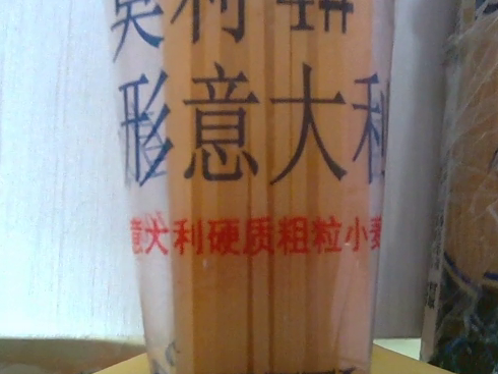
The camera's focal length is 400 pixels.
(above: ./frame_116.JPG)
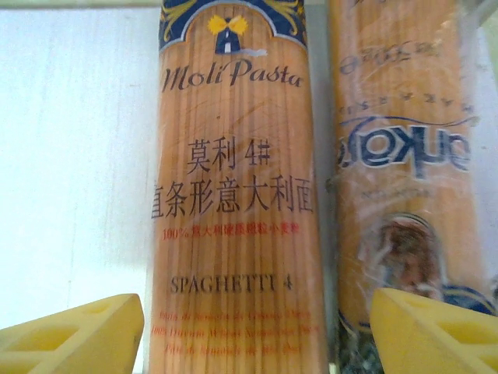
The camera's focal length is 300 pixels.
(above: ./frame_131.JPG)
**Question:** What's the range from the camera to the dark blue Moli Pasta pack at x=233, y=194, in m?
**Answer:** I'd say 0.121 m.

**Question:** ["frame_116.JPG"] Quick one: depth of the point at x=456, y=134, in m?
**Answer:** Somewhere near 0.096 m.

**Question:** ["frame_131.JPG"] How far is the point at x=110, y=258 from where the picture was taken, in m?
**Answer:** The camera is 0.145 m from the point at x=110, y=258.

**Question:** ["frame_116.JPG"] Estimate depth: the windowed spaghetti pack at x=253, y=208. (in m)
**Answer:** Around 0.056 m.

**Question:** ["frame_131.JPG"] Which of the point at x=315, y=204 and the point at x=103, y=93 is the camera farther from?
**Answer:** The farther one is the point at x=103, y=93.

